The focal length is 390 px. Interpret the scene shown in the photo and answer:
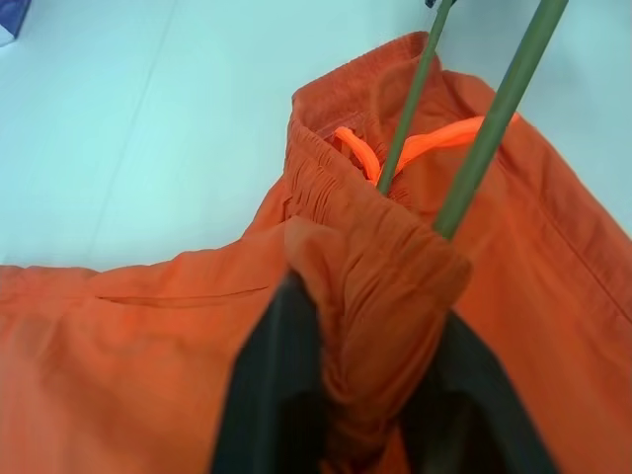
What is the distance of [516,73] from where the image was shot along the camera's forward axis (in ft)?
0.22

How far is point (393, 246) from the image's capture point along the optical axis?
62mm

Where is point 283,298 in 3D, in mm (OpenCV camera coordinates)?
(-6, 11, 70)

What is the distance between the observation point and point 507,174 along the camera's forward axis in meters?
0.15

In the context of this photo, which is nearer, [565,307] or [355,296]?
[355,296]

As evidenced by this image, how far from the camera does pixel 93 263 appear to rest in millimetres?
232

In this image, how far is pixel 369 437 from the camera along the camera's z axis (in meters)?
0.06

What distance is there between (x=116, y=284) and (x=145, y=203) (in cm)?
7.6

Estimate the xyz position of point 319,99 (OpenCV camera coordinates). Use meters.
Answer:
(0.002, -0.061, 0.170)

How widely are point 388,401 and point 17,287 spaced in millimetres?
222

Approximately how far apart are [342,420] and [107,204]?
24.5cm

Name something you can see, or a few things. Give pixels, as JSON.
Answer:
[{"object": "wire hanger", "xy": [473, 148]}]

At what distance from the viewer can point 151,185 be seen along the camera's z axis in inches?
9.90

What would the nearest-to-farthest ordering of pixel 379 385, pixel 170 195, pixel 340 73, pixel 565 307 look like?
1. pixel 379 385
2. pixel 565 307
3. pixel 340 73
4. pixel 170 195

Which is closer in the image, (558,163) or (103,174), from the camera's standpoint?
(558,163)

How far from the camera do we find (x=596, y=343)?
0.382 ft

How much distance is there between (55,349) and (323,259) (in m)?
0.14

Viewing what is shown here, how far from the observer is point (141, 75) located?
1.017 ft
